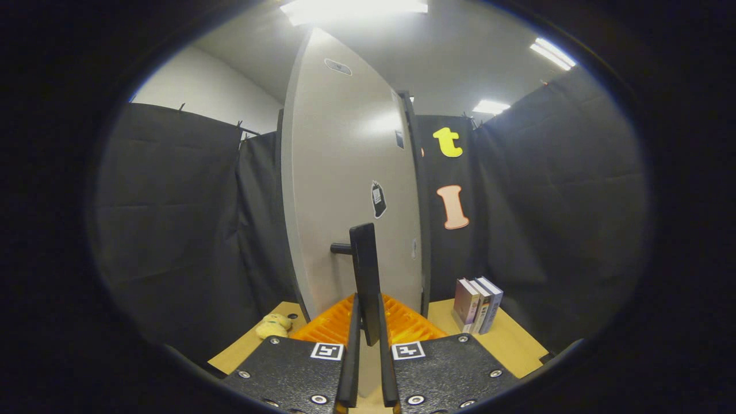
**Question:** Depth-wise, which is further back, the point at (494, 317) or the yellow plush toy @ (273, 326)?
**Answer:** yellow plush toy @ (273, 326)

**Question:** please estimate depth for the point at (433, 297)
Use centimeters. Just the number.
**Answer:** 105.1

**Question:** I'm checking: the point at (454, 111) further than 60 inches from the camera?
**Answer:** yes

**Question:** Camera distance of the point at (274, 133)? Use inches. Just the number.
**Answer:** 47.5

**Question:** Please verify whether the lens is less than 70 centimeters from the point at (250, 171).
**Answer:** no

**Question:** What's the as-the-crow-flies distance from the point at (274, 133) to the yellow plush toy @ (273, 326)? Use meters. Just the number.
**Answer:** 1.460

